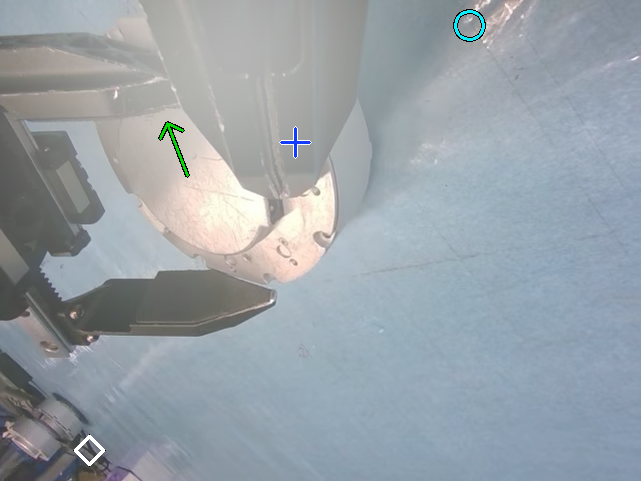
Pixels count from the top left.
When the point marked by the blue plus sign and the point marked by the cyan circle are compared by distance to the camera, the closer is the point marked by the blue plus sign.
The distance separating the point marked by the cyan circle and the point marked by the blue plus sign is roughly 7.8 cm.
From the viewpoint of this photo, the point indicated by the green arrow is 12.1 cm away.
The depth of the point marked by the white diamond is 78.5 cm.
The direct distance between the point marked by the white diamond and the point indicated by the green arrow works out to 91.3 cm.
